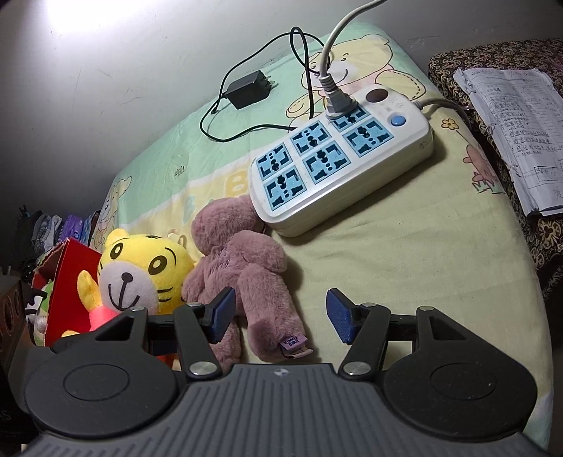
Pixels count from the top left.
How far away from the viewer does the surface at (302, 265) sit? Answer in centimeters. The surface at (302, 265) sits about 21.4 cm away.
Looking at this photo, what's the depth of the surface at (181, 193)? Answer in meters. Roughly 0.374 m from the viewpoint.
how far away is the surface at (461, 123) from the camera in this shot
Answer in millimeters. Roughly 195 mm from the viewpoint.
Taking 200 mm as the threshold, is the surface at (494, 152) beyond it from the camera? yes
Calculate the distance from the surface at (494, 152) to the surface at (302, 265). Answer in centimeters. I'd say 33.0 cm.
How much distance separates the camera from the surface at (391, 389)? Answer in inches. Somewhere near 1.8 in.
